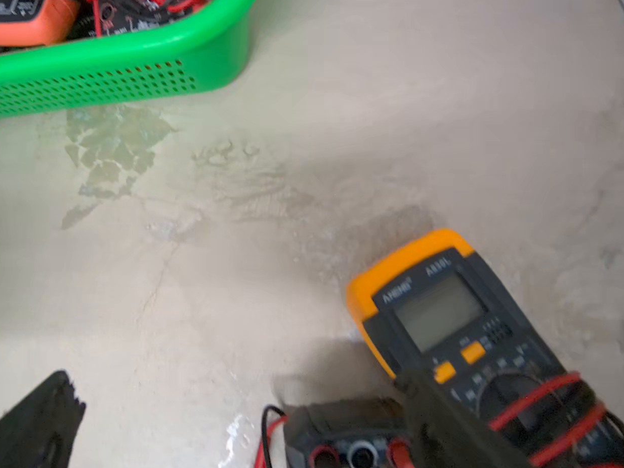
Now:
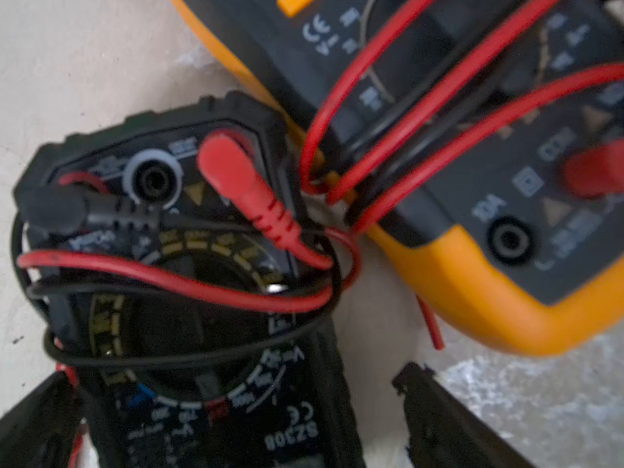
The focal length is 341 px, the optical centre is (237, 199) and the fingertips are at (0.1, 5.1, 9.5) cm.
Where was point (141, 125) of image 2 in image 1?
[359, 426]
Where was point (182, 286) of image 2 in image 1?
out of view
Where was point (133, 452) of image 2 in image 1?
out of view
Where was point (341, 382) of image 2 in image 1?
out of view
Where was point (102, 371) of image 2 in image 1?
out of view
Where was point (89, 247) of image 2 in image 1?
out of view
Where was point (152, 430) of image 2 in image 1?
out of view
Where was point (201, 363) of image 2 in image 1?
out of view
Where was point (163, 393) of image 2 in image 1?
out of view
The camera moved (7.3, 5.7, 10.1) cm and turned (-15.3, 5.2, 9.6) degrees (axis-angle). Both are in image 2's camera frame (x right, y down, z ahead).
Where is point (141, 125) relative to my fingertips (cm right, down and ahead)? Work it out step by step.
Match in image 1: (359, 426)
Lens distortion: small
Without the rotation = (359, 426) rotated by (15.3, -5.2, -9.6) degrees = (337, 291)
Parallax in x = 337 − 141 = 196 px
Pixels from centre = 337 − 237 = 100 px
Depth = (focal length × move right − pixels from centre × move ahead) ÷ parallax = (341 × 7.3 − 100 × 10.1) ÷ 196 = (2489.3 − 1010) ÷ 196 = 1479.3 ÷ 196 = 7.5 cm
Right of the camera = (x − centre x) × depth ÷ focal length = (141 − 237) × 7.5 ÷ 341 = -2.1 cm
Down from the camera = (y − centre y) × depth ÷ focal length = (125 − 199) × 7.5 ÷ 341 = -1.6 cm
From the fingertips = (right, down, depth) − fingertips = (-2.1, -1.6, 7.5) − (0.1, 5.1, 9.5) = (-2.2, -6.7, -2.0) cm
Would the fingertips close on that exact spot? no
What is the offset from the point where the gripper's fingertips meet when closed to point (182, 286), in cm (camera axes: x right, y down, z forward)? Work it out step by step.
Match in image 1: out of view, so can't triangulate
Depth by eye ≈ 7.5 cm
Right of the camera = (x − centre x) × depth ÷ focal length = (182 − 237) × 7.5 ÷ 341 = -1.2 cm
Down from the camera = (y − centre y) × depth ÷ focal length = (286 − 199) × 7.5 ÷ 341 = 1.9 cm
From the fingertips = (right, down, depth) − fingertips = (-1.2, 1.9, 7.5) − (0.1, 5.1, 9.5) = (-1.3, -3.2, -2.0) cm
Would the fingertips close on that exact spot? no
